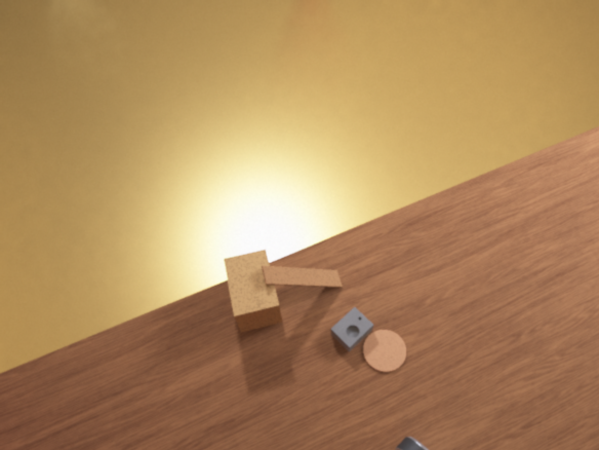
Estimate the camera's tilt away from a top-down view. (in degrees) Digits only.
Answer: 33
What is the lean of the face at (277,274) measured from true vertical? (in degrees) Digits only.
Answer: 58
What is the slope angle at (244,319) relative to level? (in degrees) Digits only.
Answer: 89
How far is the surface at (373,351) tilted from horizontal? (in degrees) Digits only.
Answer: 0
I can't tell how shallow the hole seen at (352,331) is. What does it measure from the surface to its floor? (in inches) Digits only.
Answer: 0.3
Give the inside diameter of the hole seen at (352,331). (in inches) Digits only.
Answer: 1.0
